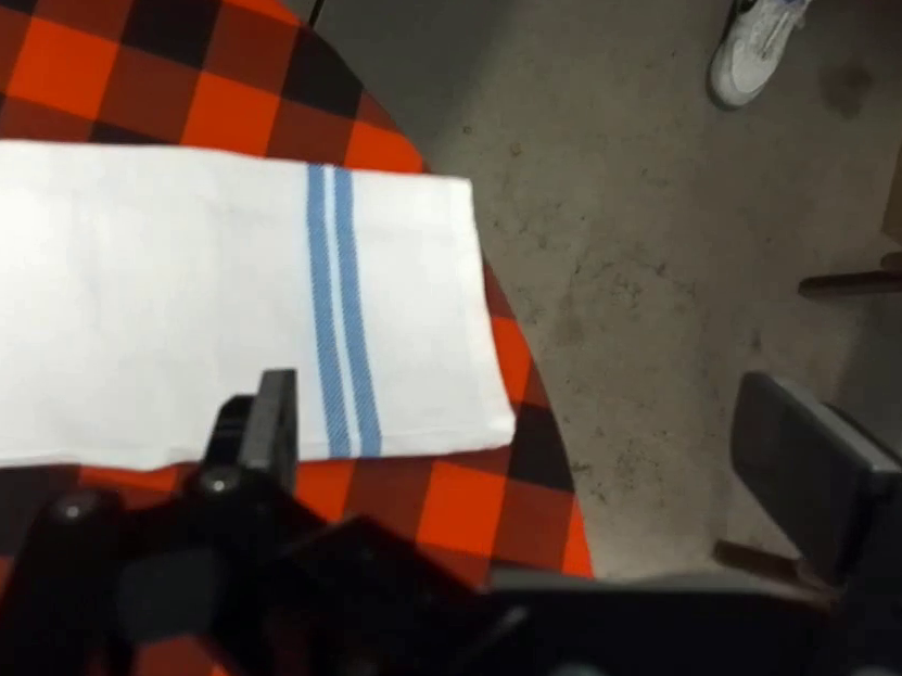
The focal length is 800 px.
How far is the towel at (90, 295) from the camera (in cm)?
36.0
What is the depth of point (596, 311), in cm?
135.1
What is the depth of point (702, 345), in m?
1.40
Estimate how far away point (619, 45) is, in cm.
144.2
